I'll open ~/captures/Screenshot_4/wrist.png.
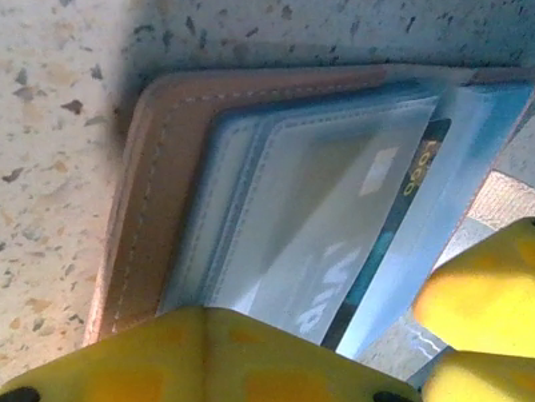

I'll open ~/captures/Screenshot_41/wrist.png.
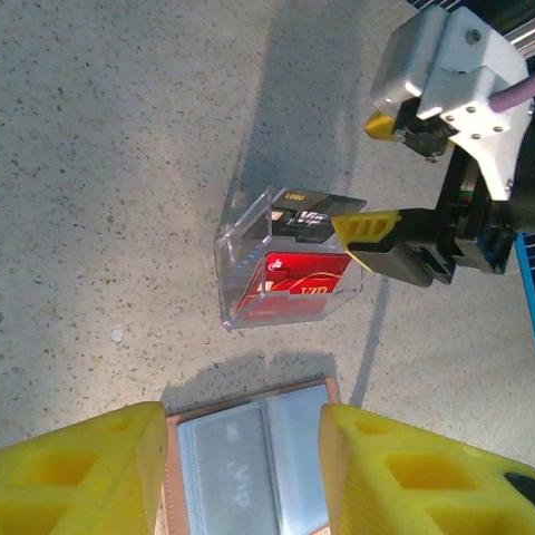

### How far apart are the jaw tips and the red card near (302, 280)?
22.6 cm

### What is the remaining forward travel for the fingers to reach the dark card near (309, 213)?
22.3 cm

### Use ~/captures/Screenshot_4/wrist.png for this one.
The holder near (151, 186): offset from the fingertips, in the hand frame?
left by 0.8 cm, up by 3.5 cm and back by 0.6 cm

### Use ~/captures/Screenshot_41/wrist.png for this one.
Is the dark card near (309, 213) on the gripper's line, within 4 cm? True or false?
false

